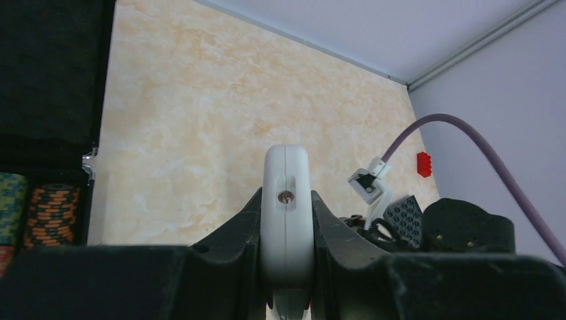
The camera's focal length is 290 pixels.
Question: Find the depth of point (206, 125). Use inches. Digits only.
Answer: 18.4

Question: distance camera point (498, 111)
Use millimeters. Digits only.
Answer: 745

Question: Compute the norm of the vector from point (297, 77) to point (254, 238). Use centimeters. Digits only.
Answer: 58.8

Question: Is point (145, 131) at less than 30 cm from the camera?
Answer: no

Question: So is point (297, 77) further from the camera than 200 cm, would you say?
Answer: no

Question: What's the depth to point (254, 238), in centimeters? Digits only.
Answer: 8.9

